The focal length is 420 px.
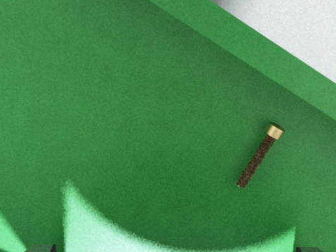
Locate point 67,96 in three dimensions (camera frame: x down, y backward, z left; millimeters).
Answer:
(-8, -109, 26)

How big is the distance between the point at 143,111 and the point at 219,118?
20 mm

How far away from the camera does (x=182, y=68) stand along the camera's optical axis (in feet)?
0.348

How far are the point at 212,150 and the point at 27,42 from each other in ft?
0.180

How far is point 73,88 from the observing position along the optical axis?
108 mm

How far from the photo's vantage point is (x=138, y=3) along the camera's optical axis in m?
0.102

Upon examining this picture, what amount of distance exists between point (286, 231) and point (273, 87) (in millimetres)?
43

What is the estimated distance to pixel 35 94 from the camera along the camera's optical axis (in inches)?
4.29

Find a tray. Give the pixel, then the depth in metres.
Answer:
[158,147], 0.112 metres

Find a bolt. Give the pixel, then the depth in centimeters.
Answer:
[261, 152], 10.8 centimeters

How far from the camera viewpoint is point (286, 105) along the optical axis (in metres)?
0.108

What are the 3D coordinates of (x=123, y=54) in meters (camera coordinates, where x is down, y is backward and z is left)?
(-0.018, -0.106, 0.011)

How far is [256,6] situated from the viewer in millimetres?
104

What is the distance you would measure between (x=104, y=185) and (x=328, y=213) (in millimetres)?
64

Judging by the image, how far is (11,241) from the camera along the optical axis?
0.121 m

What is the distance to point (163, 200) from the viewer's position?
0.383 ft
